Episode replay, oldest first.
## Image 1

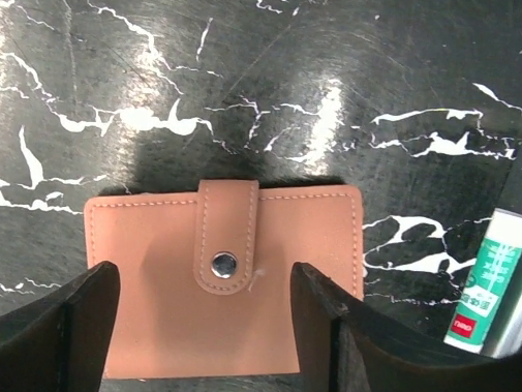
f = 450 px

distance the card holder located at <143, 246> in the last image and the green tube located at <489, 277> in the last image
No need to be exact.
15 cm

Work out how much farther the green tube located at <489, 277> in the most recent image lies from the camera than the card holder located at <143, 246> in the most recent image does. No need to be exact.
3 cm

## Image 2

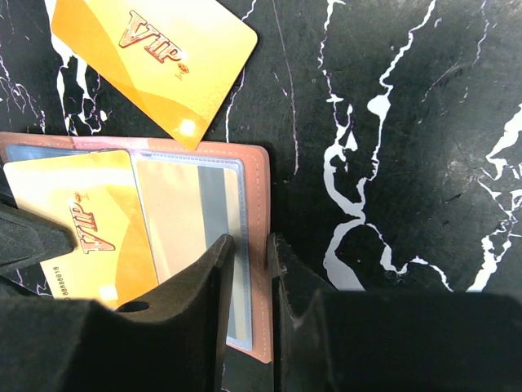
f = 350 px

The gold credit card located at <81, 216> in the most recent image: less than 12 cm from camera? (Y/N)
N

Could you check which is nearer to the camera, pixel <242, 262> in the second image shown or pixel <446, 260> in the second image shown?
pixel <446, 260> in the second image shown

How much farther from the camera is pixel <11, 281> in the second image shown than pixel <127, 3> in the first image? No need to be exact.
10 cm

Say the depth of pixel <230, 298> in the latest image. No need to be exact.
16 cm

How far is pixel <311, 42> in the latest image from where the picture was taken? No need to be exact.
12 cm

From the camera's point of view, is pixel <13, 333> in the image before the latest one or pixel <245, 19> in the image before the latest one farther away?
pixel <245, 19> in the image before the latest one

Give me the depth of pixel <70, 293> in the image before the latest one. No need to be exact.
11 cm

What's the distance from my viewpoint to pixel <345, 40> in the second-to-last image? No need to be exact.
17 cm

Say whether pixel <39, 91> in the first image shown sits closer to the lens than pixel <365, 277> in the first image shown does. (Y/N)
Y

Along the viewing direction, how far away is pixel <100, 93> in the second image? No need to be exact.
16 cm

